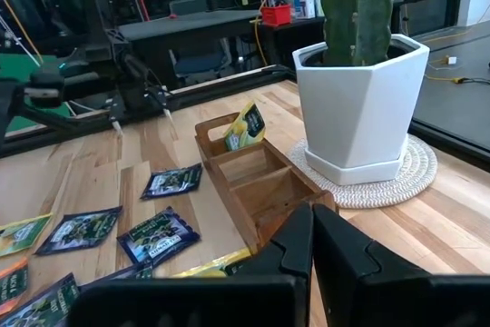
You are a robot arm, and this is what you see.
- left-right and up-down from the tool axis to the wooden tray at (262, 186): Left 4 centimetres, down 7 centimetres.
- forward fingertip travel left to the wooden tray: 18 centimetres.
